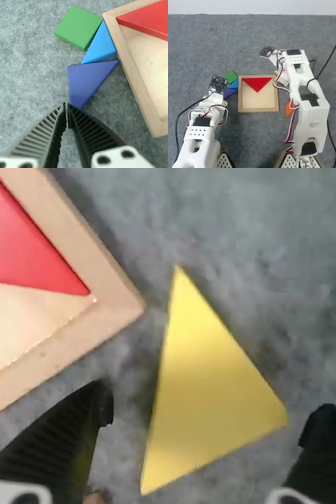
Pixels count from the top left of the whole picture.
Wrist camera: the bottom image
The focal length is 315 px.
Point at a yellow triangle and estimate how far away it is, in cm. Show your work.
Position in the image: (208, 386)
Opposite edges: (158, 379), (278, 399)
Span in pixels = sqrt((278 - 158)^2 + (399 - 379)^2) = 122 px
Real span ≈ 4.2 cm
Depth = focal length * real span / span in pixels = 315 * 4.2 / 122 = 10.8 cm
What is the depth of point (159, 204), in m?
0.091
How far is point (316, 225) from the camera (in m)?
0.094
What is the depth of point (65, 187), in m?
0.090
